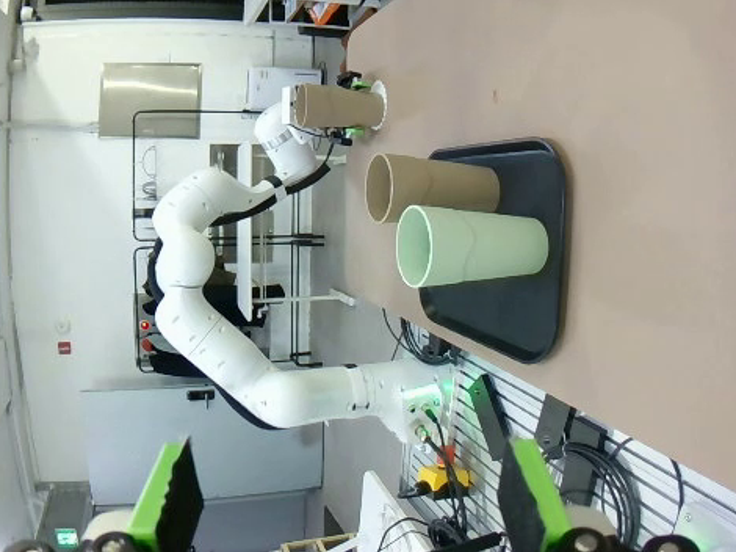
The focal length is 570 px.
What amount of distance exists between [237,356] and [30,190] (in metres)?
3.820

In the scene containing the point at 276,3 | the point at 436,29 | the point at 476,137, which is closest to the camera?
the point at 476,137

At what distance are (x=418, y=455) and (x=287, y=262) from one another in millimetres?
3319

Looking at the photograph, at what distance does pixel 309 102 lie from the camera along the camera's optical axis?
0.993 meters

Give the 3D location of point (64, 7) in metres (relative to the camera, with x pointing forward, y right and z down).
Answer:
(3.725, -2.416, -2.227)

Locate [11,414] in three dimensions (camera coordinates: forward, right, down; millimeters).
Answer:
(3726, -2818, 1106)

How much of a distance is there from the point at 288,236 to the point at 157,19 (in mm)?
2080

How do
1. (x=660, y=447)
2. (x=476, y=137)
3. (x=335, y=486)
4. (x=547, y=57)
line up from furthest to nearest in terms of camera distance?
1. (x=335, y=486)
2. (x=476, y=137)
3. (x=547, y=57)
4. (x=660, y=447)

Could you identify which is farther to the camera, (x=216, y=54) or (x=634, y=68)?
(x=216, y=54)

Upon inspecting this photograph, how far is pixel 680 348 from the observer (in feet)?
1.472

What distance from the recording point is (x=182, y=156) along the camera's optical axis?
415.5 centimetres

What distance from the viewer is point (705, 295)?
0.423 m

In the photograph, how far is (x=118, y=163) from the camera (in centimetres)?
402.3

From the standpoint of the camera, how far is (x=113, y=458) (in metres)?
3.896

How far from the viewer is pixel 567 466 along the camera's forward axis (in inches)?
30.43

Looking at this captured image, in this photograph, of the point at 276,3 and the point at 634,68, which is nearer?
the point at 634,68

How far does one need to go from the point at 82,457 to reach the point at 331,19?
13.271 ft

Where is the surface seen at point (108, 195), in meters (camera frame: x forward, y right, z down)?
(4.032, -2.019, -0.645)

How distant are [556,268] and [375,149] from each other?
59.5 centimetres

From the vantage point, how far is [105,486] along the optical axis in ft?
12.779

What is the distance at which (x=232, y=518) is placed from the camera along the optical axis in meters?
4.412

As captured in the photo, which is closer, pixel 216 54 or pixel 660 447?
pixel 660 447

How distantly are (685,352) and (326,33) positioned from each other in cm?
423.1
